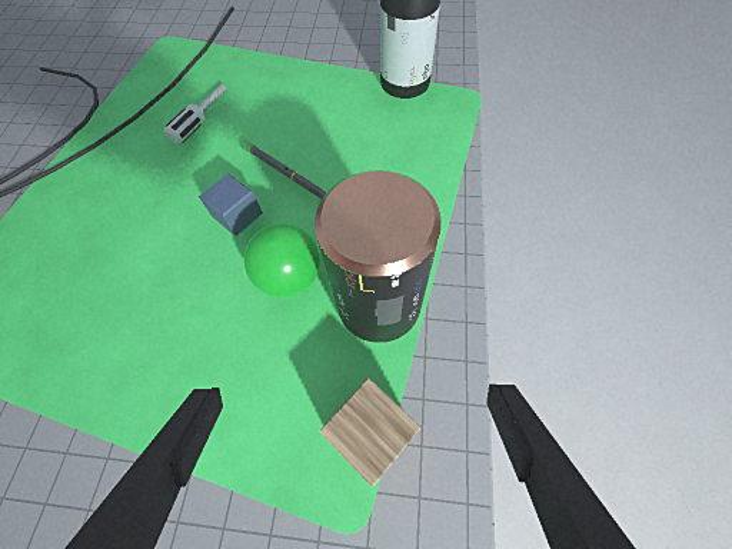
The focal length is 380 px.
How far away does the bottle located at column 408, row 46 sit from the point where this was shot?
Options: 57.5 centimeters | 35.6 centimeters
35.6 centimeters
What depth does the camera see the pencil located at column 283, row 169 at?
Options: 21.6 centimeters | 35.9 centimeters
35.9 centimeters
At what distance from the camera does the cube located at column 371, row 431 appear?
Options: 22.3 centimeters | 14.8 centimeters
22.3 centimeters
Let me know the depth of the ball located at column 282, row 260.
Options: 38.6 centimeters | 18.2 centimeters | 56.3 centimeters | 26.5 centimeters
26.5 centimeters
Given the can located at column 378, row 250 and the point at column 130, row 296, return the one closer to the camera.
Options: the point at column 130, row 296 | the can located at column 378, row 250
the can located at column 378, row 250
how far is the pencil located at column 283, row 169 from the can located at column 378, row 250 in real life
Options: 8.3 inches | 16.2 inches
8.3 inches
